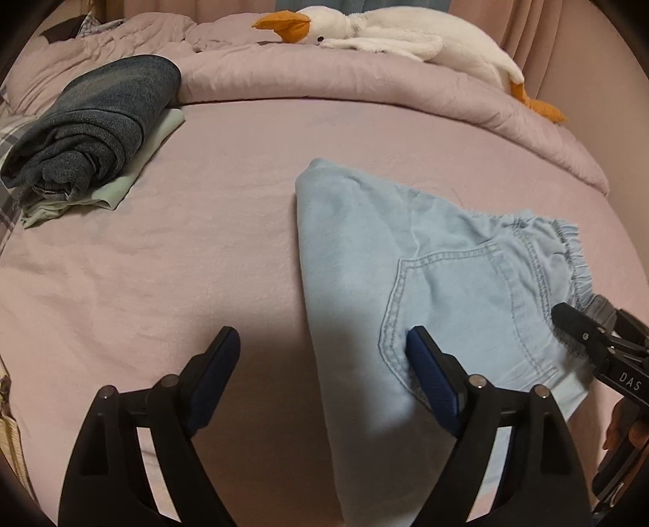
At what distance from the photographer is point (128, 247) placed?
14.8cm

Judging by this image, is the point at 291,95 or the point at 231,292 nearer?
the point at 231,292

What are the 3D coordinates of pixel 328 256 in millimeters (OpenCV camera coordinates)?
(2, -6, 128)

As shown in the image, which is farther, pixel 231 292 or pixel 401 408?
pixel 231 292

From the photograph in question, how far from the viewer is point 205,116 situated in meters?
0.262

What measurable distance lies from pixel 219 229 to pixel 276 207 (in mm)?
46

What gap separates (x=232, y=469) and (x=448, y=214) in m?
0.206

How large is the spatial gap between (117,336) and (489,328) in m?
0.236

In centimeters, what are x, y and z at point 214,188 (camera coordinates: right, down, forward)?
(-9.3, -6.7, 18.9)

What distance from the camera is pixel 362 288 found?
118mm

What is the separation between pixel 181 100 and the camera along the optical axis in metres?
0.268

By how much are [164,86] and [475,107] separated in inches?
18.97

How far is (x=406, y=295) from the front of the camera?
0.122 meters

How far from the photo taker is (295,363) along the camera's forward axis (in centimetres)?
12.3

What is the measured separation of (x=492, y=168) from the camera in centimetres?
27.4

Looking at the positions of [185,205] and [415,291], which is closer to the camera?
[415,291]

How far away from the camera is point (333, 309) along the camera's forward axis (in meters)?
0.116

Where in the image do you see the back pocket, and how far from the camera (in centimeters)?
(467, 308), 13.0 centimeters
